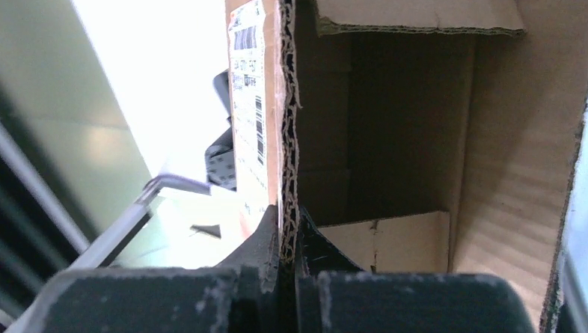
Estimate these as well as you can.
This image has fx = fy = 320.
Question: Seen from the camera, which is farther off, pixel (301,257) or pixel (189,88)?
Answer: Of pixel (301,257) and pixel (189,88), the one farther from the camera is pixel (189,88).

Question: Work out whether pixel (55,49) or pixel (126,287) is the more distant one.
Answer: From the camera's viewpoint, the farther of pixel (55,49) and pixel (126,287) is pixel (55,49).

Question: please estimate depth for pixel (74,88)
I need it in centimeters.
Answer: From the viewpoint of this photo, pixel (74,88) is 101.1 cm away.

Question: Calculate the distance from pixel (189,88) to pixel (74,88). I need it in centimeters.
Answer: The vector from pixel (189,88) to pixel (74,88) has a length of 48.4 cm.

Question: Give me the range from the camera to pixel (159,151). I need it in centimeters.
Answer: The image puts pixel (159,151) at a depth of 99.4 cm.

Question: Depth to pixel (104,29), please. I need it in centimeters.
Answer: In camera coordinates, pixel (104,29) has a depth of 82.9 cm.

